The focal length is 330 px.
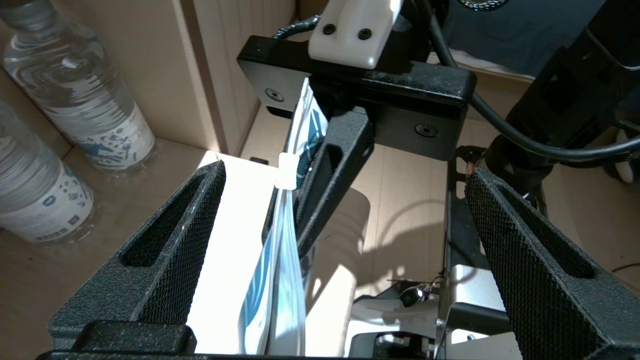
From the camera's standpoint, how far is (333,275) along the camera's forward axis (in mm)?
332

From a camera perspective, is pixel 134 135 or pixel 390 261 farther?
pixel 390 261

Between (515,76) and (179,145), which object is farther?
(515,76)

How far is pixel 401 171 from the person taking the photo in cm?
137.5

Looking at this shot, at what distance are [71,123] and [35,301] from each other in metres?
0.163

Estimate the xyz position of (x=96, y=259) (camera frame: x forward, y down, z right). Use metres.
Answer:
(0.314, 0.073, -0.219)

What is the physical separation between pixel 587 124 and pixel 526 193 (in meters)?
0.154

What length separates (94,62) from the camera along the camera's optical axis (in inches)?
10.43

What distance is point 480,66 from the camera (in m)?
1.238

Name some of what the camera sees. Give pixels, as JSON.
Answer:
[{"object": "white zip slider", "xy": [289, 170]}, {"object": "bag", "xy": [283, 260]}]

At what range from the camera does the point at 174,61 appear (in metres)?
0.289

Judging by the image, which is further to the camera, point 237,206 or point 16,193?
point 237,206

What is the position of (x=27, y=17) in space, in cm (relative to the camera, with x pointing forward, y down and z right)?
(22.5, -11.6, -20.4)

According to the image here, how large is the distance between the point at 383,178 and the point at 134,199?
1.096m

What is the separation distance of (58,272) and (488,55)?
138.9cm

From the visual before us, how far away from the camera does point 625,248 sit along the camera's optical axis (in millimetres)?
1309

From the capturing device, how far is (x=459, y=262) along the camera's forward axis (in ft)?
1.475

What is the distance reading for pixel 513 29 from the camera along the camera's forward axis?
112.6 centimetres
